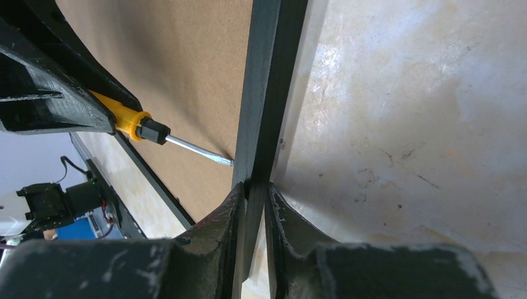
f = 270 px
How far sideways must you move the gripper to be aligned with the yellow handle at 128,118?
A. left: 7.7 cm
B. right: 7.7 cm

A

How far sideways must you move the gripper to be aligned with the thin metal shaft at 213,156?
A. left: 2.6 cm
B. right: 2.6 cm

A

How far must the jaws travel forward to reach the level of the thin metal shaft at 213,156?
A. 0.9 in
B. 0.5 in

A

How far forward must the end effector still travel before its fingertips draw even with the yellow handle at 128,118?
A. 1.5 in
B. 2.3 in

A

